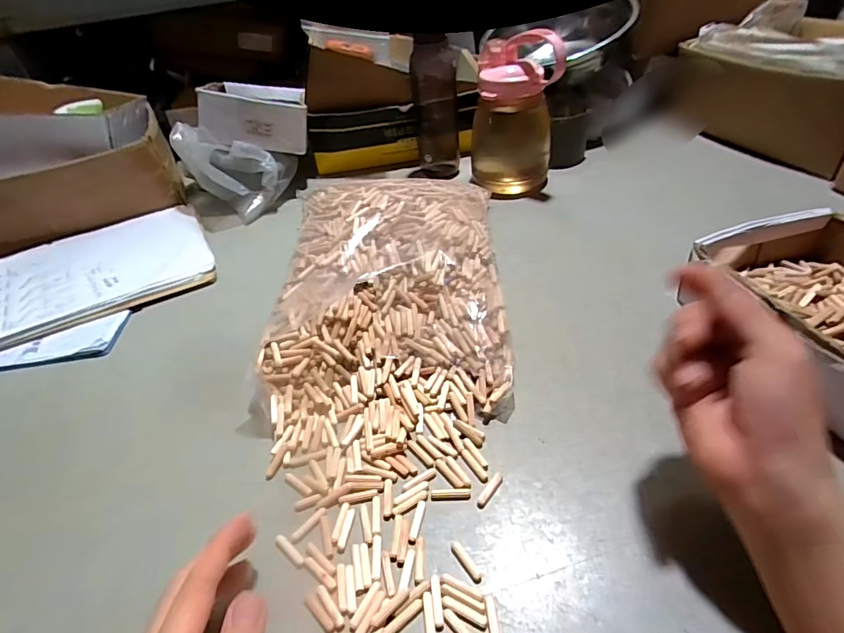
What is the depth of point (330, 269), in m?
0.457
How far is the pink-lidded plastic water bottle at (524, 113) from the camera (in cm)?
68.1
